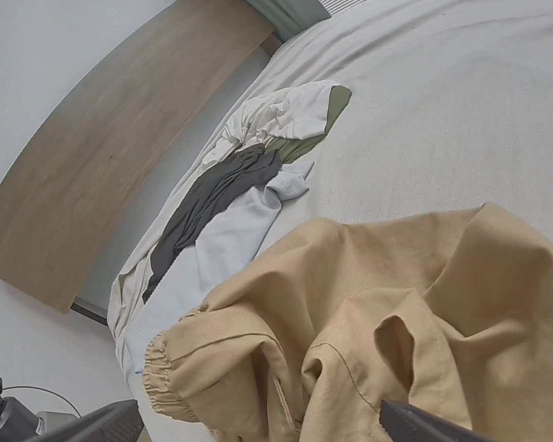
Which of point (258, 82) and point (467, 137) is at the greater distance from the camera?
point (258, 82)

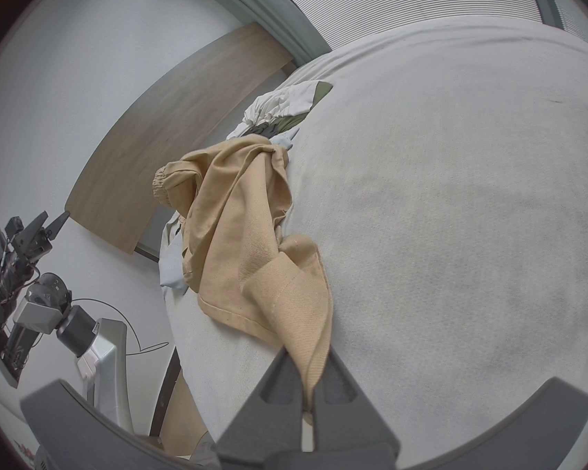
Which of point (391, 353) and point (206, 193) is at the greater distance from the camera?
point (206, 193)

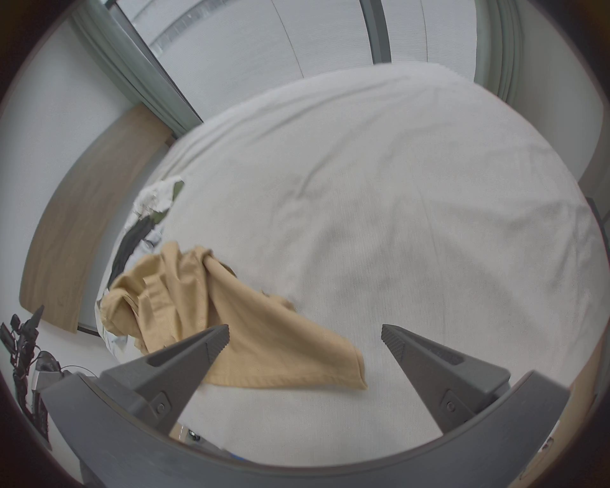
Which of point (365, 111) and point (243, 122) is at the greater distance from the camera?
point (243, 122)

